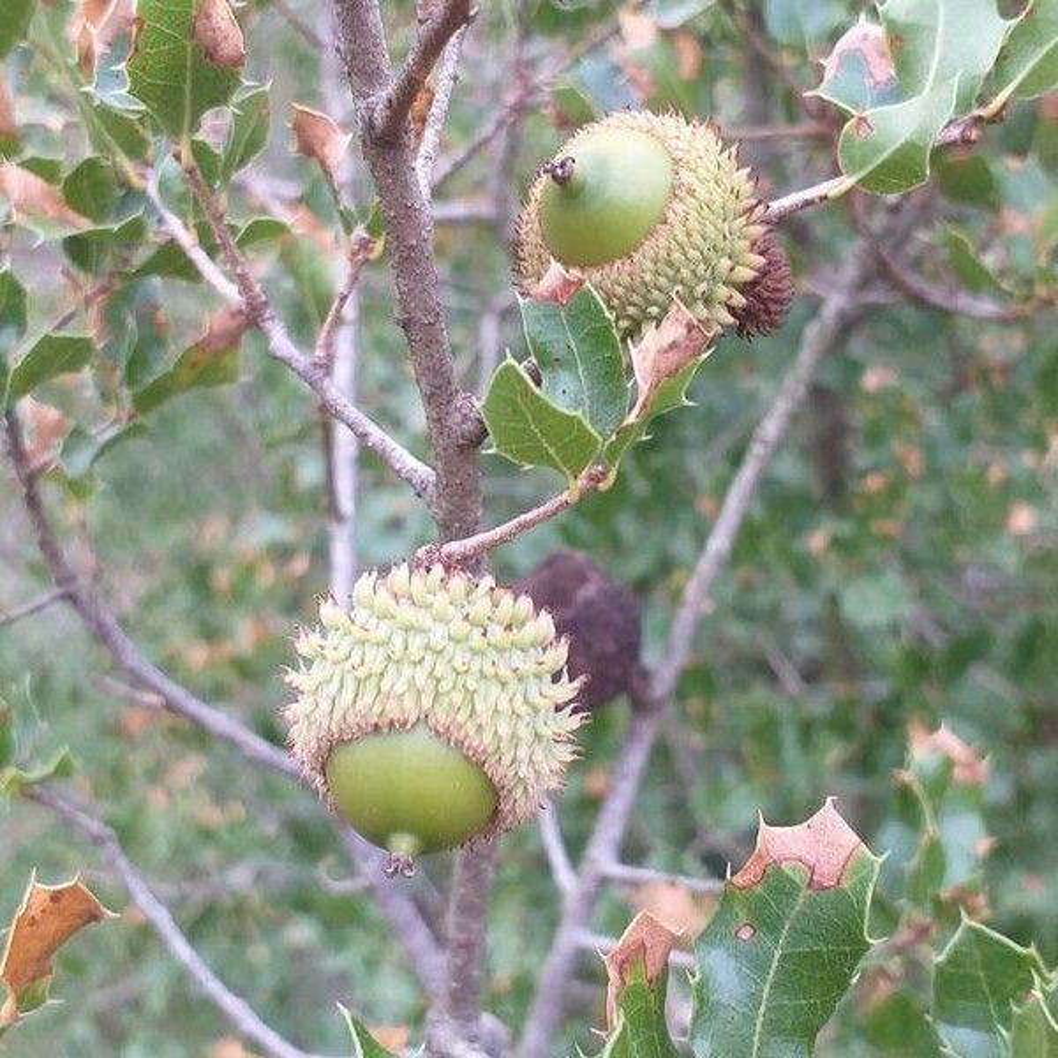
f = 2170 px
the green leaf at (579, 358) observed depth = 180 millimetres
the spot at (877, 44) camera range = 200 millimetres
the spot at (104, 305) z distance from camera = 254 millimetres
